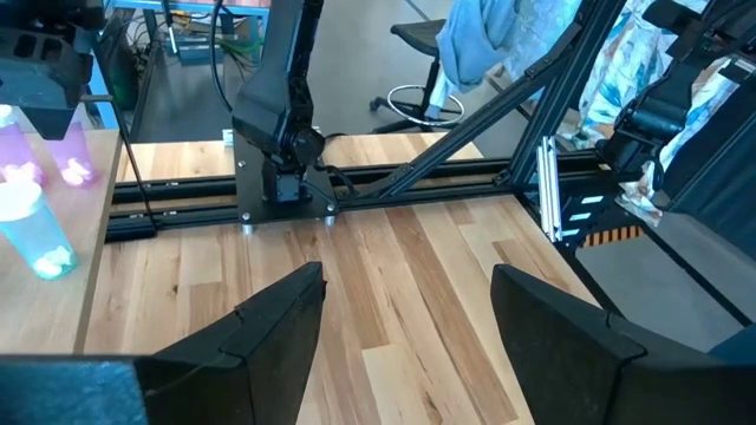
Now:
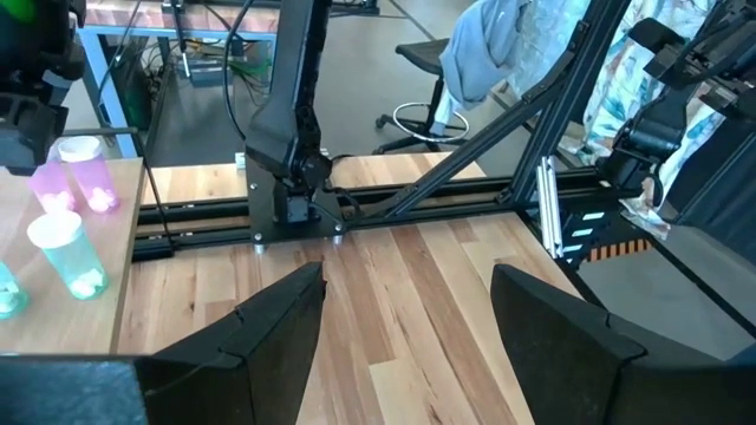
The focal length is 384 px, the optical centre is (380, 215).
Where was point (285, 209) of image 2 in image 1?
[274, 188]
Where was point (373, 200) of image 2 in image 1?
[368, 180]
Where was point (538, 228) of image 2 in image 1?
[536, 211]
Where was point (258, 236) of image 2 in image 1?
[245, 216]
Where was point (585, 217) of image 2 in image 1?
[583, 201]
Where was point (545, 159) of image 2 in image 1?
[546, 140]
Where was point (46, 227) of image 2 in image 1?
[0, 197]
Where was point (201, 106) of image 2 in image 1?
[190, 86]
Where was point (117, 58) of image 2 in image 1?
[100, 32]
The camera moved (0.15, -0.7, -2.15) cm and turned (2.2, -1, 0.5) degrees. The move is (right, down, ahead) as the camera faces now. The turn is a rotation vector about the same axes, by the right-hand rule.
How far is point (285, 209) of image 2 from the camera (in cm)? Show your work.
In image 1: (274, 188)
Lens distortion: small
With the camera's turn undone = (274, 188) rotated by (-2.2, 1, -0.5) degrees = (281, 204)
Parallax in y = 204 - 209 = -5 px, too small to triangulate
Estimated depth ~ 50.9 cm
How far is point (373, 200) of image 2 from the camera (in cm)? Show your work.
In image 1: (368, 180)
Lens distortion: small
With the camera's turn undone = (368, 180) rotated by (-2.2, 1, -0.5) degrees = (374, 195)
Parallax in y = 195 - 200 = -5 px, too small to triangulate
Estimated depth ~ 60.6 cm
